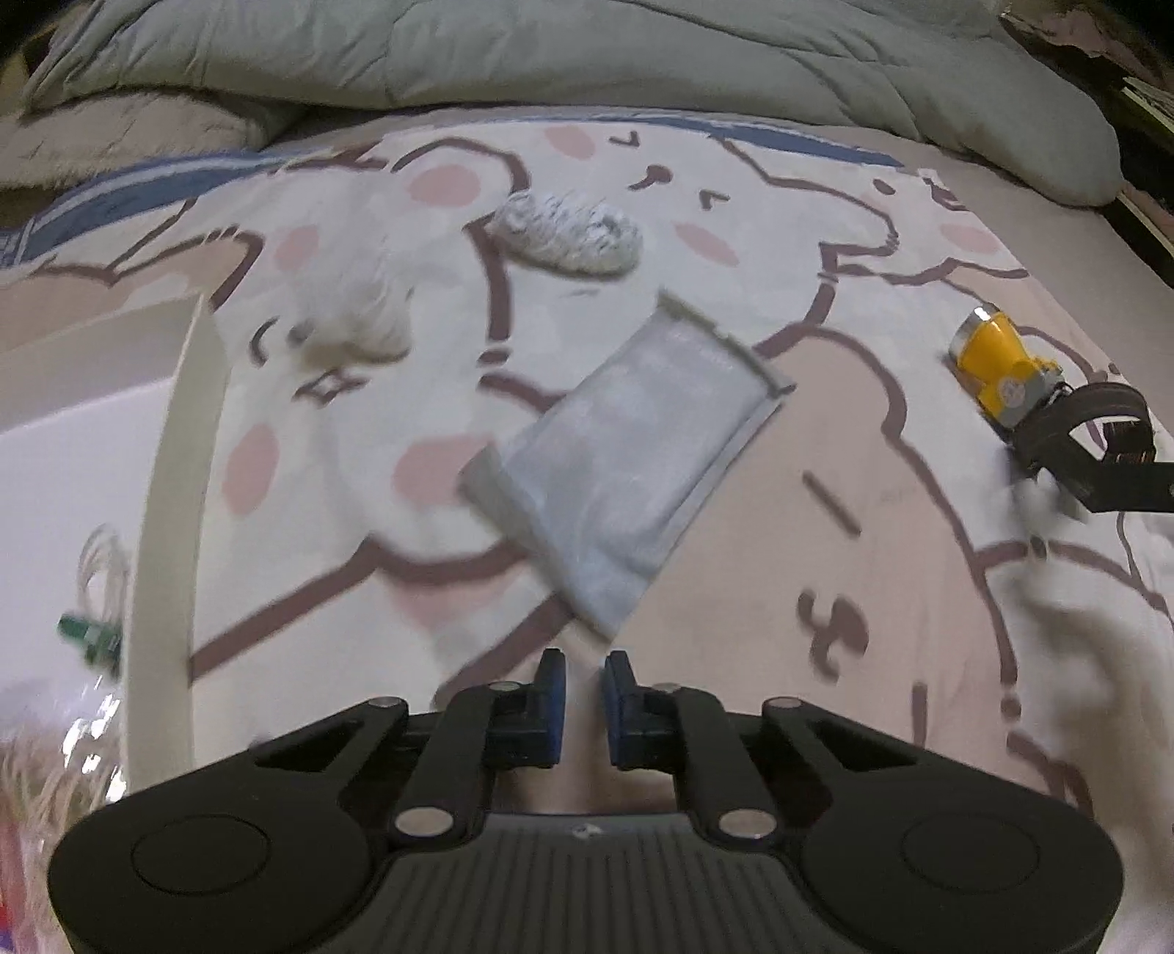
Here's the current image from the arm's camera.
- How wide is the grey foil pouch at column 632, row 448, so I know how far to open the claw? (Unit: inches)
- 2.9 inches
- Estimate how far from the lens the white open box at column 177, row 470 is. (Unit: inches)
- 6.8 inches
